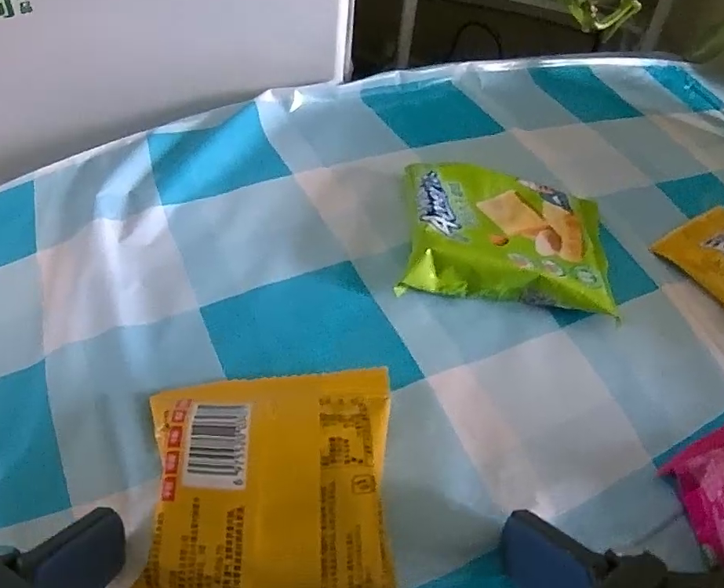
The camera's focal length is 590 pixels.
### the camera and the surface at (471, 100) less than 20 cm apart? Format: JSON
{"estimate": false}

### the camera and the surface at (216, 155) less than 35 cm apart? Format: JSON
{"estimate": true}

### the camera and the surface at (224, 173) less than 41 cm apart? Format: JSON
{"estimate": true}

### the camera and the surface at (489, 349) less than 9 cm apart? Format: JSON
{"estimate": false}

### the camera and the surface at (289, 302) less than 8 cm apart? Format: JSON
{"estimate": false}

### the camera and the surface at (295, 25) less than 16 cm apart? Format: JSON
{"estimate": false}

